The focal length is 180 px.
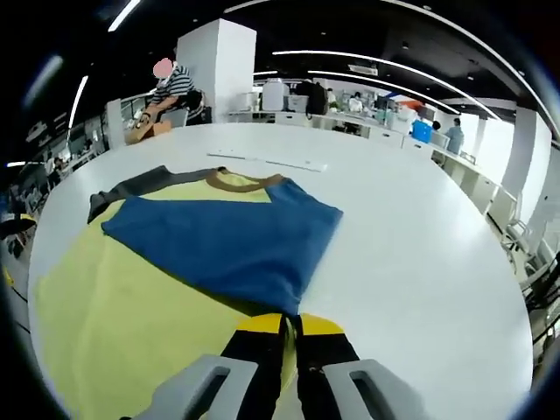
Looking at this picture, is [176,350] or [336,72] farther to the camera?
[336,72]

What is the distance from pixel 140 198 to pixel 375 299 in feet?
1.115

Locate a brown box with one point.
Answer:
(140, 129)

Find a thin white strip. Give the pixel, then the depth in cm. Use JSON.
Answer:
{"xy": [267, 163], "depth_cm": 36.0}

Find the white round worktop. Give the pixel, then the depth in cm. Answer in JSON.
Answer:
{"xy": [420, 254], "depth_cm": 17.0}

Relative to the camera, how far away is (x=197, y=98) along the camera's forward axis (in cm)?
114.3

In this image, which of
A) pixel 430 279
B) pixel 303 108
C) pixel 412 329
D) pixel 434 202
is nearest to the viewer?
pixel 412 329

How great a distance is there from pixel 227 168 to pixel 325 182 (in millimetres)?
186

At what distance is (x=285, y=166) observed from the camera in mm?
348

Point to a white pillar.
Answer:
[219, 70]

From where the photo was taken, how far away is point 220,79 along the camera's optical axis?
2.030m

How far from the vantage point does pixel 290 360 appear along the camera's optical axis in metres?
0.088

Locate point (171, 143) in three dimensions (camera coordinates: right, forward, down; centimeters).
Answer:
(-45.7, 57.1, -32.9)

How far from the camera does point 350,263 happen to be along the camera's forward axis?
0.526ft

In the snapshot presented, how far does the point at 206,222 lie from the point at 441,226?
1.078ft

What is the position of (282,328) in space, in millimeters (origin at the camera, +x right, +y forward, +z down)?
(-3, 88, 53)

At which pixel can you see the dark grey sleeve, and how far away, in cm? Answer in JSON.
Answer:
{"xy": [131, 185], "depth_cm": 25.5}

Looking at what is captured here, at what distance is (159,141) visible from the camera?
66.1 centimetres

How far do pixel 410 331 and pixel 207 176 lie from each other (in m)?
0.348

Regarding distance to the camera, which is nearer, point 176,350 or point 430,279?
point 176,350

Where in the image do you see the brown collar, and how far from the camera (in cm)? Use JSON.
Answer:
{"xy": [238, 181], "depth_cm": 27.6}

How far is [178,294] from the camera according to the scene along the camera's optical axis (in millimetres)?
119

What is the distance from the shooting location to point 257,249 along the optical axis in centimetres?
15.9
